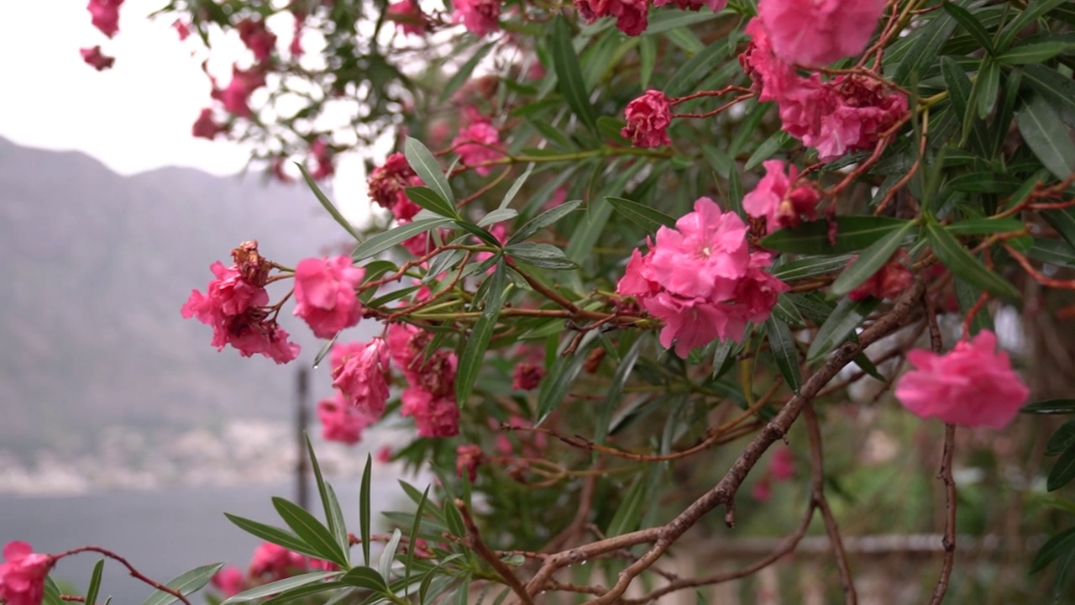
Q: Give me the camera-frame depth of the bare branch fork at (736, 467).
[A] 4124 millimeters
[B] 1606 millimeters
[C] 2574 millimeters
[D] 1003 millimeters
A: D
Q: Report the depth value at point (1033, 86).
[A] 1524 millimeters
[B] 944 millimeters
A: B
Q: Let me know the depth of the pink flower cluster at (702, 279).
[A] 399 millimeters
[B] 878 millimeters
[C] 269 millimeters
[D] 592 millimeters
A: B
